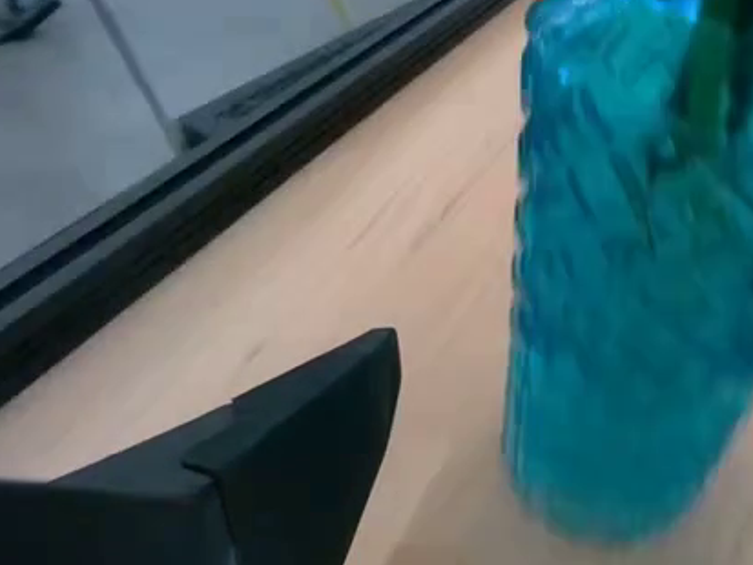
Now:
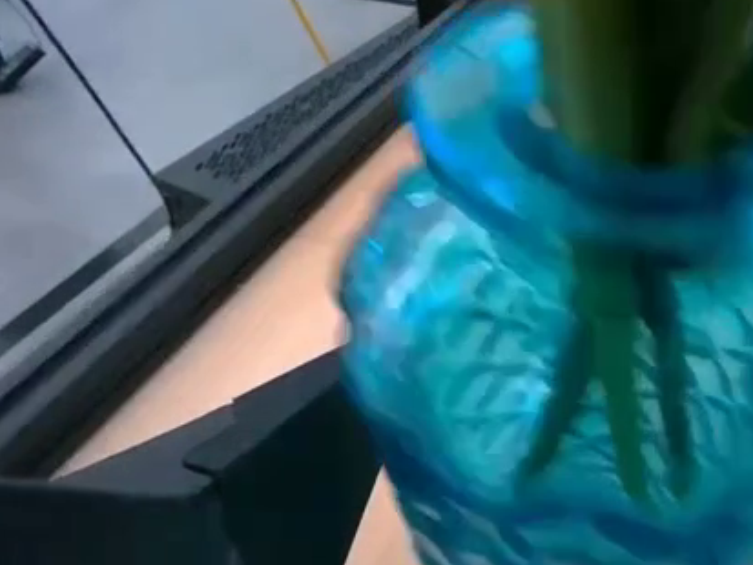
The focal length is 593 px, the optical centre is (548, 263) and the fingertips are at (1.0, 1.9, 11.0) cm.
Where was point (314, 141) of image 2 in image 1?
[343, 72]
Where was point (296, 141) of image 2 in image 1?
[325, 71]
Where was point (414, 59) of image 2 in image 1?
[451, 2]
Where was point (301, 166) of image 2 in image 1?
[331, 91]
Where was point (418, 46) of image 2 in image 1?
out of view
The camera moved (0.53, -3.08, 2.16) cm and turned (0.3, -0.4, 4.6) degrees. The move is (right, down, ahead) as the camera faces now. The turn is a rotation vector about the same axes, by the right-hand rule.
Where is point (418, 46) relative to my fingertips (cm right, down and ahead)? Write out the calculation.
Same point in image 1: out of view, so can't triangulate
Depth by eye ≈ 30.7 cm
Right of the camera = (x - centre x) * depth / focal length = (418 - 548) * 30.7 / 593 = -6.7 cm
Down from the camera = (y - centre y) * depth / focal length = (46 - 263) * 30.7 / 593 = -11.2 cm
Offset = (right, down, depth) - fingertips = (-6.7, -11.2, 30.7) - (1.0, 1.9, 11.0) = (-7.7, -13.1, 19.7) cm
If I closed now, would that point be between the fingertips? no
